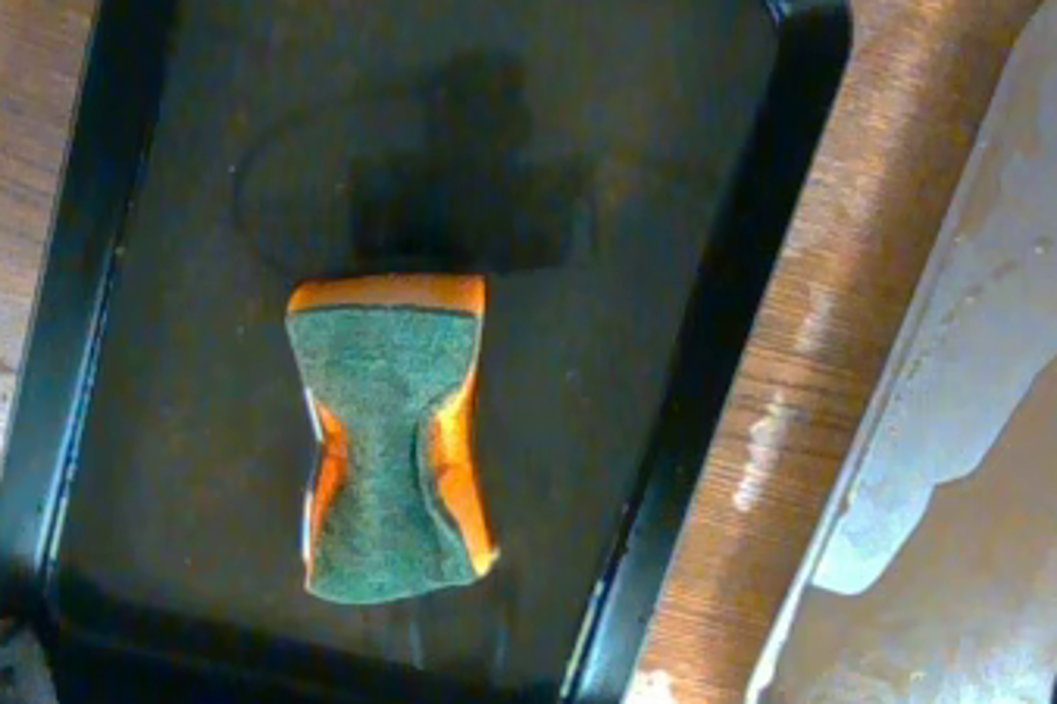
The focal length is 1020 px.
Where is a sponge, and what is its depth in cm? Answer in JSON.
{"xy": [383, 330], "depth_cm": 28.0}
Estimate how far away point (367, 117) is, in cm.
30.0
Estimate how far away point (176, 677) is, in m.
0.328
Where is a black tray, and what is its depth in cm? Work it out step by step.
Location: (458, 61)
Edges: (57, 210), (711, 434)
Apparent size = sqrt((711 - 57)^2 + (434 - 210)^2) = 691 px
True size: about 19.4 cm
Depth = focal length * true size / apparent size = 1020 * 19.4 / 691 = 28.6 cm
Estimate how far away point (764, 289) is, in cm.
29.3
